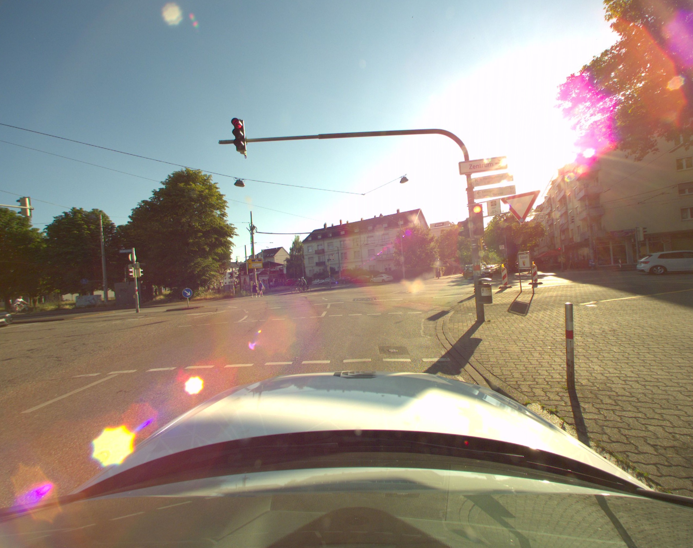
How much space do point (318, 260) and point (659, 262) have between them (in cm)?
7018

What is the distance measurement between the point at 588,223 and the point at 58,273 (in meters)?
71.8

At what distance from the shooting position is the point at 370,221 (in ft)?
249

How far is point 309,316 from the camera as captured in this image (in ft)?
31.1

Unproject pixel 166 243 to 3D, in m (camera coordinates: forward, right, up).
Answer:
(30.34, -21.56, 3.36)

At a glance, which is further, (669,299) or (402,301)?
(402,301)

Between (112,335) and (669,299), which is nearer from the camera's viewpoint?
(669,299)

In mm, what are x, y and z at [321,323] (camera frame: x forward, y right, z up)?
(8162, -942, -1568)

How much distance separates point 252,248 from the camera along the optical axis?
3311 centimetres

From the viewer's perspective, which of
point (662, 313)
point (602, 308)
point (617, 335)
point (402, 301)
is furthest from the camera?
point (402, 301)

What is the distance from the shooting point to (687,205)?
2831cm

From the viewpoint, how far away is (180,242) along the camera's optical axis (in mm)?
30156

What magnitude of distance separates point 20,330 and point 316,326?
1650 cm

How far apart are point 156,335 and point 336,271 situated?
204ft

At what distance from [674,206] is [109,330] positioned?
50052mm

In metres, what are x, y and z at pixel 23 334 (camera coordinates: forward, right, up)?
(11.29, -14.26, -2.67)

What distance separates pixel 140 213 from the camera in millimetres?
27908

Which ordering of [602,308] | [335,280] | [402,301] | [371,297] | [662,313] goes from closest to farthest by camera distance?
[662,313]
[602,308]
[402,301]
[371,297]
[335,280]

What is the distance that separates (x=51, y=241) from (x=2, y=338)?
35.2 m

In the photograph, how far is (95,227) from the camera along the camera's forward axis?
118ft

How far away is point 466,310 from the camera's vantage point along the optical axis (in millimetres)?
8717

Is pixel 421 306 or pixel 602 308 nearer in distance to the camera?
pixel 602 308

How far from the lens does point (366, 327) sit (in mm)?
7192
